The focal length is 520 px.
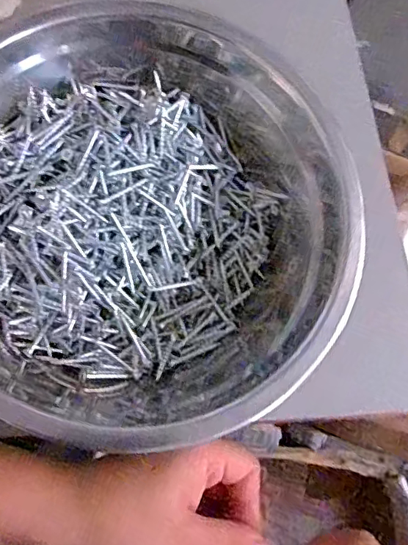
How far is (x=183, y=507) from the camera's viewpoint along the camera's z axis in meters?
0.28

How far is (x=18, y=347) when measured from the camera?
11.28 inches

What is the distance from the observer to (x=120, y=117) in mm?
312

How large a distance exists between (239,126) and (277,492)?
0.30m

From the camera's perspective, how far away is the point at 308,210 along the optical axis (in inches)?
13.55

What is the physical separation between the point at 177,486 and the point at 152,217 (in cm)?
14.8

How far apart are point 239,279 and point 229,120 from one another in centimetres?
11.1

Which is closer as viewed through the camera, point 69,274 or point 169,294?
point 69,274

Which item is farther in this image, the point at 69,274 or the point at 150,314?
the point at 150,314

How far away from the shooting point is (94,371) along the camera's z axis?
0.29m

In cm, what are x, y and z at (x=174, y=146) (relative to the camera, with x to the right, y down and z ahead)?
(-1.9, -8.0, 32.0)

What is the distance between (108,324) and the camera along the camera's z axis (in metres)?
0.30

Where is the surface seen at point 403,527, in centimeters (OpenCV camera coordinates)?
(13.4, 17.4, 40.5)

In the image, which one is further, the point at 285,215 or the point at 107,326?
the point at 285,215

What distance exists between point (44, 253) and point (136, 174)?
0.244ft

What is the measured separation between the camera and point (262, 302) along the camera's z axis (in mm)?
337

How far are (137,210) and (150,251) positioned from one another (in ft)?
0.09

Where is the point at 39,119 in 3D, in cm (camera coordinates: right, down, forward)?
(-10.4, -9.7, 30.8)

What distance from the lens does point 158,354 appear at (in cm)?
31.1

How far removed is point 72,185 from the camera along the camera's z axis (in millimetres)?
294

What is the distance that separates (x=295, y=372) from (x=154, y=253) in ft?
0.34
